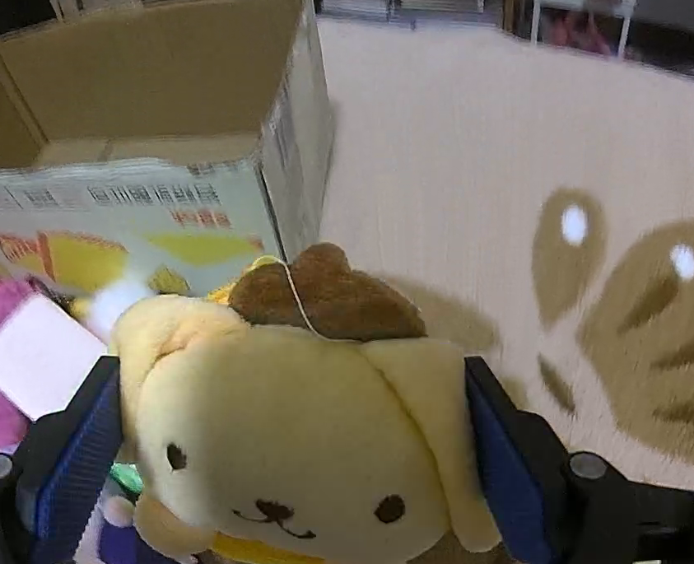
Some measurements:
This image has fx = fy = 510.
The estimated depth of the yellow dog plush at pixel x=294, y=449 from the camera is 3.7 inches.
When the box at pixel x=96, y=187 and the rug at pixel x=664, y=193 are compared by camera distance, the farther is the rug.
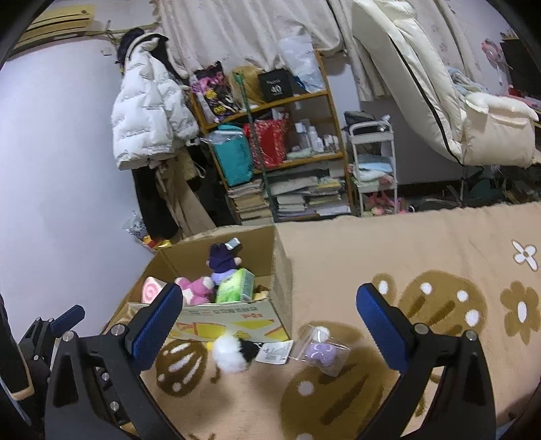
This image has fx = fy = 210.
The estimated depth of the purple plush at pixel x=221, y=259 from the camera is 13.2 inches.
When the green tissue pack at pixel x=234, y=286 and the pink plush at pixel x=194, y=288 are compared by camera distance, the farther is the pink plush.
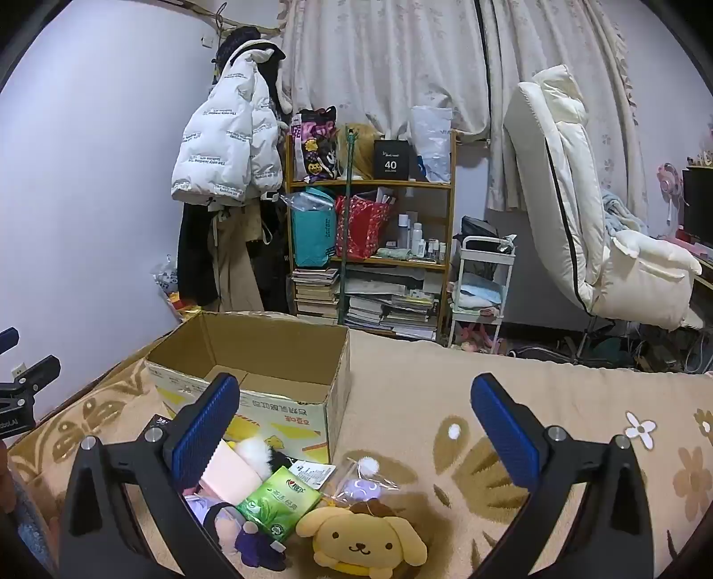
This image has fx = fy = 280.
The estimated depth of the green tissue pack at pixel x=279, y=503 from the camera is 8.0 inches.
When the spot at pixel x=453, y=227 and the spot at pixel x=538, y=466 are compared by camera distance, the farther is the spot at pixel x=453, y=227.
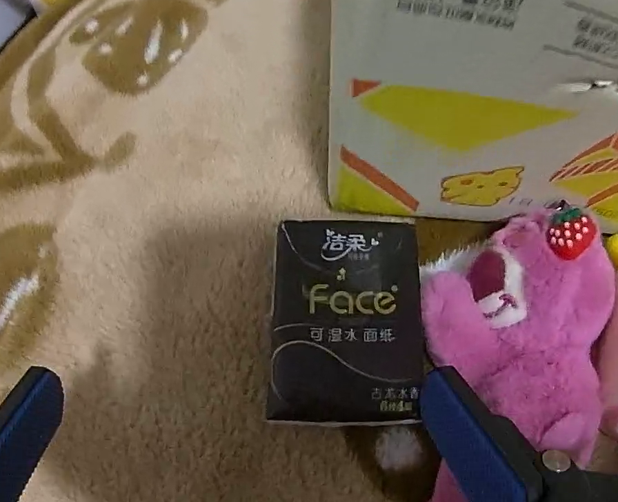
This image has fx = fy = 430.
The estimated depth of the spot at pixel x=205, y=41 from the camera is 8.6 inches.
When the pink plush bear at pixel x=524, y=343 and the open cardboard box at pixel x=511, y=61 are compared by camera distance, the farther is the pink plush bear.
